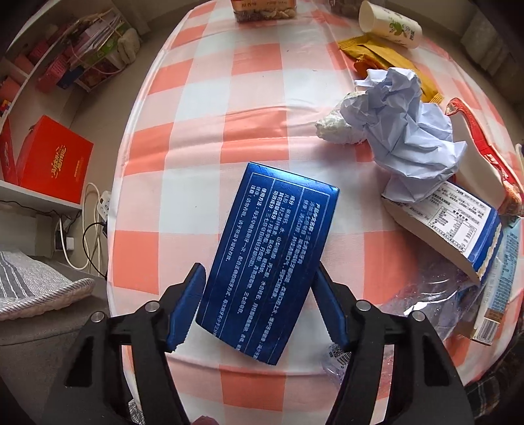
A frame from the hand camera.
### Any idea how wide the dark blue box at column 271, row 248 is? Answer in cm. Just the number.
5.5

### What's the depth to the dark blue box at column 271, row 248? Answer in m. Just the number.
0.105

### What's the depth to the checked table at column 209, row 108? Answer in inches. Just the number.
6.8

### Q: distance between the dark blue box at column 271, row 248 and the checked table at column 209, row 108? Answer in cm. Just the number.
15.0

